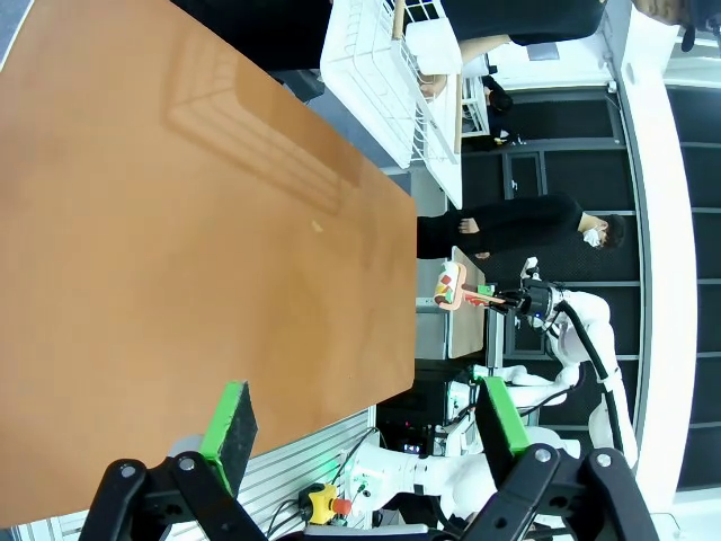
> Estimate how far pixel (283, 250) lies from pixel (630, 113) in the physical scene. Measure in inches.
Close to 149.8 inches.
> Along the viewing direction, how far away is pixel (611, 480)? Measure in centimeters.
Roughly 8.3 centimeters.
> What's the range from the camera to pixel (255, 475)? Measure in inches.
Roughly 26.2 inches.
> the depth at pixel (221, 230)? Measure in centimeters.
It's 52.1 centimeters away.
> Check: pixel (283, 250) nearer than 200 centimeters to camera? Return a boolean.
true
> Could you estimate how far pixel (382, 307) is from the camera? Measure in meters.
Somewhere near 1.050 meters.
